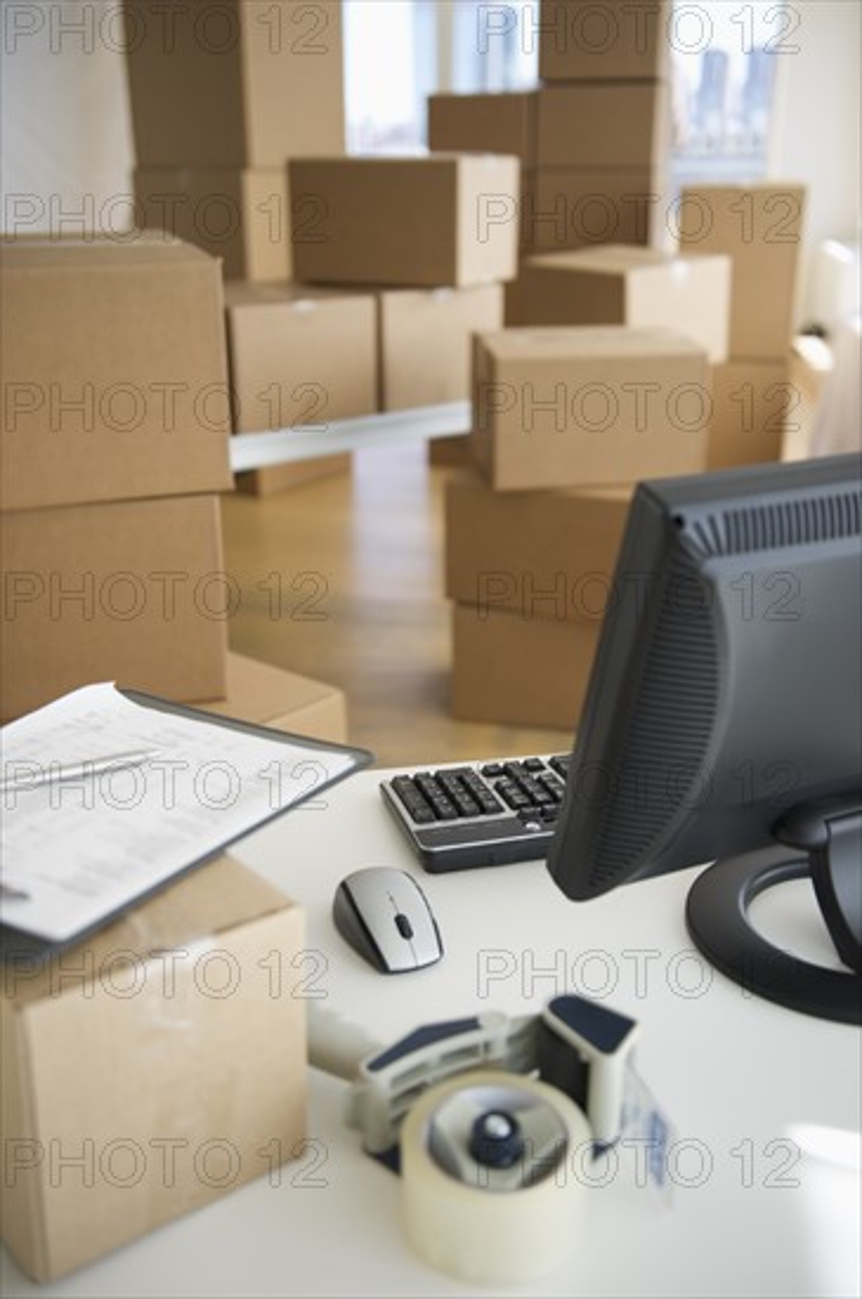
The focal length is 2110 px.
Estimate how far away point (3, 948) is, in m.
1.729
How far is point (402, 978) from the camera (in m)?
1.933
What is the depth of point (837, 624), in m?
1.862
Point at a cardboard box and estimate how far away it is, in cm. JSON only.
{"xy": [589, 407], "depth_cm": 335.9}
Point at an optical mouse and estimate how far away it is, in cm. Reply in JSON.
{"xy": [386, 919], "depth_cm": 195.2}
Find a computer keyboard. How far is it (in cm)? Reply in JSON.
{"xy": [478, 811], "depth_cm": 208.0}
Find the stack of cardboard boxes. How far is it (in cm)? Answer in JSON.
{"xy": [556, 501], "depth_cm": 338.7}
